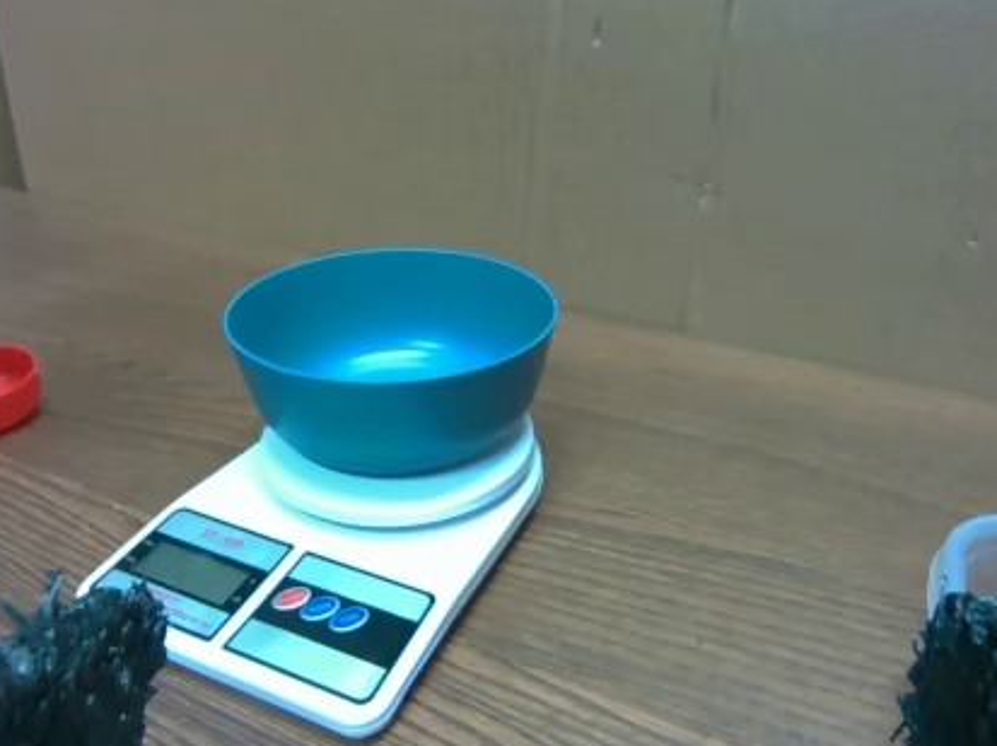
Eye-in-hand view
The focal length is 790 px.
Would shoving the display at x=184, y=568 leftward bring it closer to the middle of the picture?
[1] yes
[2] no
[2]
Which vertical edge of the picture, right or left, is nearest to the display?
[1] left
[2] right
[1]
